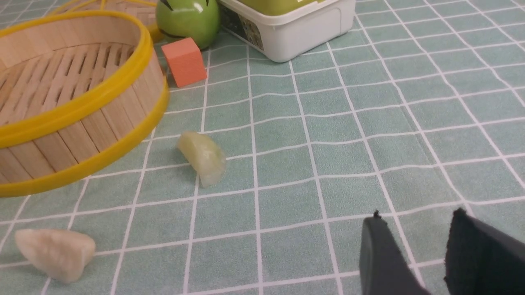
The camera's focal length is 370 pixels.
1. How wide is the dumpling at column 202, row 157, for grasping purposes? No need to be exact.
Approx. 0.03 meters.
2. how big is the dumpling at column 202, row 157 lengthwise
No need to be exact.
Approx. 0.05 meters.
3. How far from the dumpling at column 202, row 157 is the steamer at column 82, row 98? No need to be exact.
Approx. 0.11 meters.
